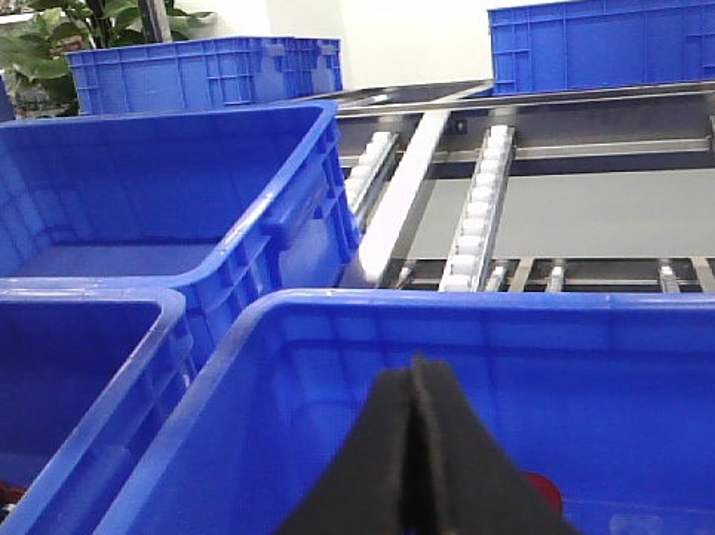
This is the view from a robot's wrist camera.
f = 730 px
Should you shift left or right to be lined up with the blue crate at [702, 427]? Confirmed: right.
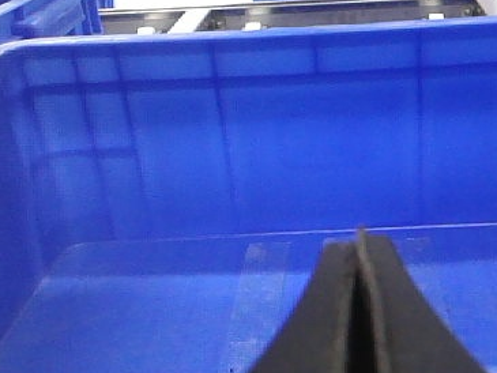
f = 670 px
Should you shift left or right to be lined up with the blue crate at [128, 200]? Confirmed: left.
